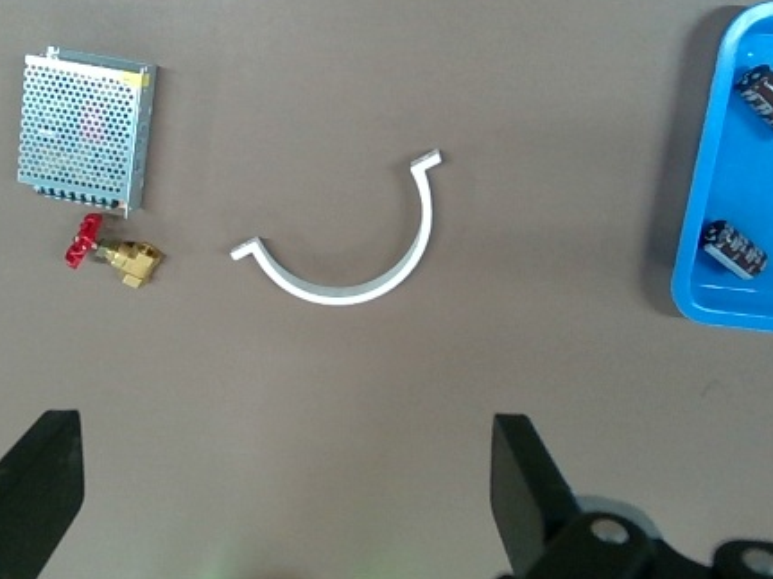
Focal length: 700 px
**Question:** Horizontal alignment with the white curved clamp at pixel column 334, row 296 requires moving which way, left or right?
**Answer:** Looks like right.

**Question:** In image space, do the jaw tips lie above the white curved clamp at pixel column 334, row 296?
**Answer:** No.

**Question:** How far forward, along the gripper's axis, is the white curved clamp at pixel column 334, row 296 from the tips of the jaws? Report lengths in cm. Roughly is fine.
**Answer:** Approximately 44 centimeters.

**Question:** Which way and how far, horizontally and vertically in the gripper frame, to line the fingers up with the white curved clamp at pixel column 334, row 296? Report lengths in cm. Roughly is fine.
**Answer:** The gripper should go 1 centimeter right and 7 centimeters down.

